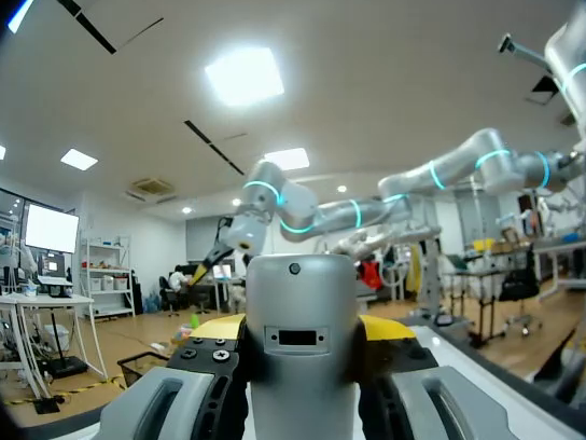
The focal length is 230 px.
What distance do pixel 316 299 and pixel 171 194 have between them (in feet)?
16.46

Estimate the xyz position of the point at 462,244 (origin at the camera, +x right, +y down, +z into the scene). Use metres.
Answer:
(3.530, 0.515, 3.802)

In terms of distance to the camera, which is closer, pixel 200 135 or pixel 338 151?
pixel 200 135

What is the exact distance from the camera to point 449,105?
2053 mm

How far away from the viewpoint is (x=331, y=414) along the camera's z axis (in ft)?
0.22

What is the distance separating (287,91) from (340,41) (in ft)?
2.54

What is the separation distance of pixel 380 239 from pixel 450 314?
4.401 feet

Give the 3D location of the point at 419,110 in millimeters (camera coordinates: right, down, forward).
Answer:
(1537, -1357, 2264)

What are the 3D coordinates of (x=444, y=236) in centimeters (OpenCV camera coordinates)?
(316.2, 35.6, 403.1)

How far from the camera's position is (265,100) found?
215.0 cm

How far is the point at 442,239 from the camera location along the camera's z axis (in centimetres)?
404.3

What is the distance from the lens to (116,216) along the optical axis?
12.831 ft

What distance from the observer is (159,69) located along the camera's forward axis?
1.45 metres

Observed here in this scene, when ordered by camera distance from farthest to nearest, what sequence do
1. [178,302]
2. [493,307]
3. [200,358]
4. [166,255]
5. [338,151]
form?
[166,255] > [178,302] > [338,151] > [493,307] > [200,358]

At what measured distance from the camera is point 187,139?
2621mm

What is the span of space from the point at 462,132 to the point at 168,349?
198.89 inches

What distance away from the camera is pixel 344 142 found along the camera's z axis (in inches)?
122.15

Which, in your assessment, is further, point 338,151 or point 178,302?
point 178,302

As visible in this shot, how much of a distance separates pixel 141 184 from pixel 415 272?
213.86 inches

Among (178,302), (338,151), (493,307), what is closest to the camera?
(493,307)

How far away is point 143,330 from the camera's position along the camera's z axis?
2.81m

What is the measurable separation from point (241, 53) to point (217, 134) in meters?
1.30

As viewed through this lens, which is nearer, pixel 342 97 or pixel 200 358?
pixel 200 358
